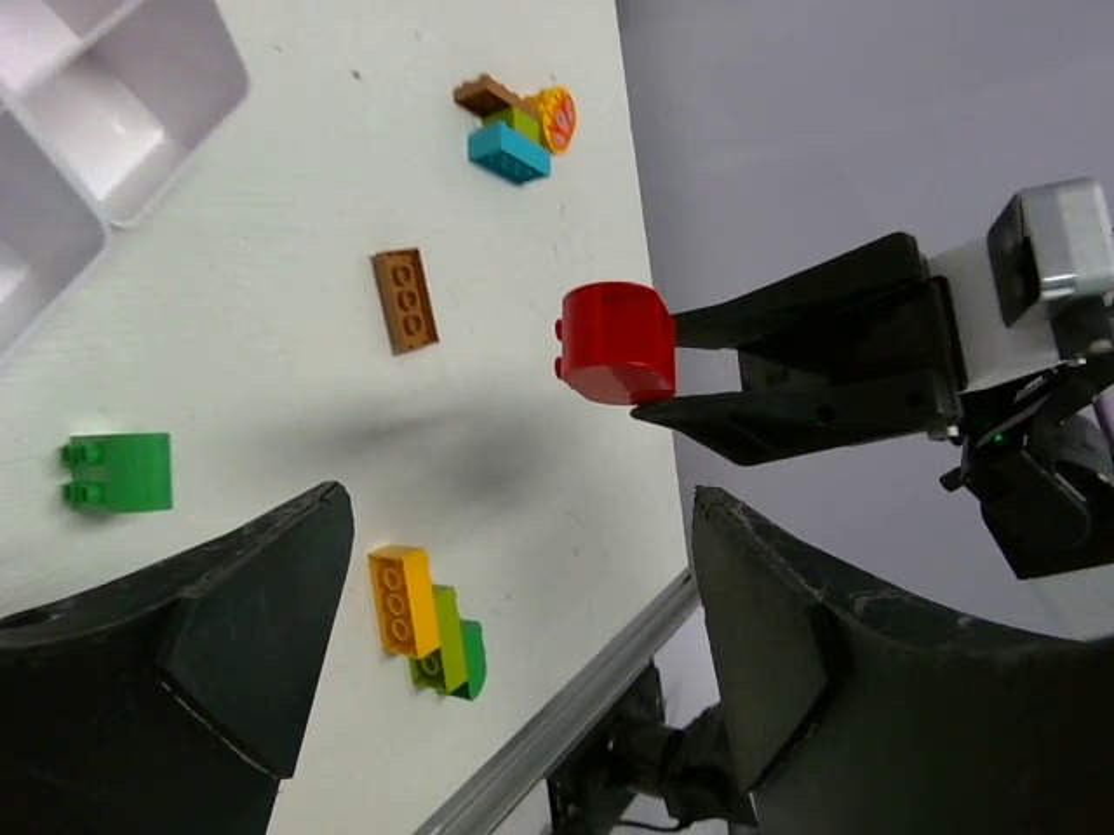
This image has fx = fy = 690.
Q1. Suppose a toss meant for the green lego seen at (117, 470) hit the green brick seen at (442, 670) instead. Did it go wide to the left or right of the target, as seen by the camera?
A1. Right

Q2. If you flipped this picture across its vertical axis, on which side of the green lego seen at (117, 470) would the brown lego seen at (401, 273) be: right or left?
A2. Left

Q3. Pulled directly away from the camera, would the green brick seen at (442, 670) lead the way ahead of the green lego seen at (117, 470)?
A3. Yes

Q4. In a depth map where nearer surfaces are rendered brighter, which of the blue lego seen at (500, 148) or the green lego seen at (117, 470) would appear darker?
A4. The blue lego

